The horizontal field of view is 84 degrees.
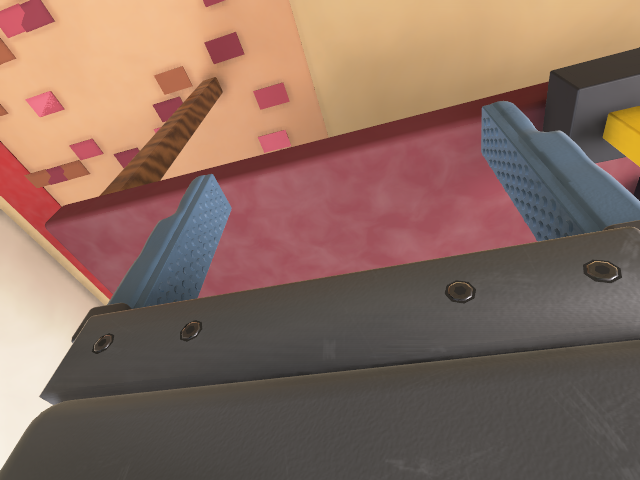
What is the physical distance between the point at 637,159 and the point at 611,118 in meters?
0.051

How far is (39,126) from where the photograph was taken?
1210 millimetres

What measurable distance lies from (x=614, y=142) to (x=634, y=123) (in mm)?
25

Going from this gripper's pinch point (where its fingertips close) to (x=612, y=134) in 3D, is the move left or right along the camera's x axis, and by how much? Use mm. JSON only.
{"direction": "right", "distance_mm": 276}

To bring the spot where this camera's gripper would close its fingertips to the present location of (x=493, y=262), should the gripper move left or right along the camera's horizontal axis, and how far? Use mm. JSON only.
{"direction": "right", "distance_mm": 21}

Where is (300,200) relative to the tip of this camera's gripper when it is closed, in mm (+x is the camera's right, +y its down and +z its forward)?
(-37, -24, 352)

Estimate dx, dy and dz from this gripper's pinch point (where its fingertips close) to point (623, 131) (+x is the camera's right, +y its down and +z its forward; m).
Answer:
(0.273, -0.068, 0.179)

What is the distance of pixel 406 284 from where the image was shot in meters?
0.063

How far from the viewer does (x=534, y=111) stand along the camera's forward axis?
1.334ft

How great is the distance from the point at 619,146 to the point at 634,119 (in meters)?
0.025

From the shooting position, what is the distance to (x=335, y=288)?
0.067 meters

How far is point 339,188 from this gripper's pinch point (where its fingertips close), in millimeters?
339

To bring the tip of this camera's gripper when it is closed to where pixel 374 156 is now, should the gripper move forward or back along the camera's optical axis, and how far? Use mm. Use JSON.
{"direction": "forward", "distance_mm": 303}

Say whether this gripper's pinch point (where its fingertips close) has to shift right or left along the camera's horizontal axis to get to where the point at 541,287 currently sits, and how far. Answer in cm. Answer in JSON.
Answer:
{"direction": "right", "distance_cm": 2.5}

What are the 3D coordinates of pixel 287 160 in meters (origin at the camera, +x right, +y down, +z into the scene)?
(-0.044, -0.107, 0.475)

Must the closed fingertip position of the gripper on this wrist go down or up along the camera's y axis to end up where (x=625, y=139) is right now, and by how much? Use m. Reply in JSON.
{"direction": "up", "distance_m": 0.061}

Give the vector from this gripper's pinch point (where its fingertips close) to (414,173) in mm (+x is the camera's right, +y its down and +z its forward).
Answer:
(116, -55, 317)

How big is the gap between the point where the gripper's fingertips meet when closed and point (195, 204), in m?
0.062

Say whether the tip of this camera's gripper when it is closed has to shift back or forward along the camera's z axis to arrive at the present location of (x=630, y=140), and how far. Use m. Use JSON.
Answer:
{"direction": "forward", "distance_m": 0.172}

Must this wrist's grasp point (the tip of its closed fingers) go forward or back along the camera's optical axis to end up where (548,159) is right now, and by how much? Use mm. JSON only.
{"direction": "back", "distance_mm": 53}
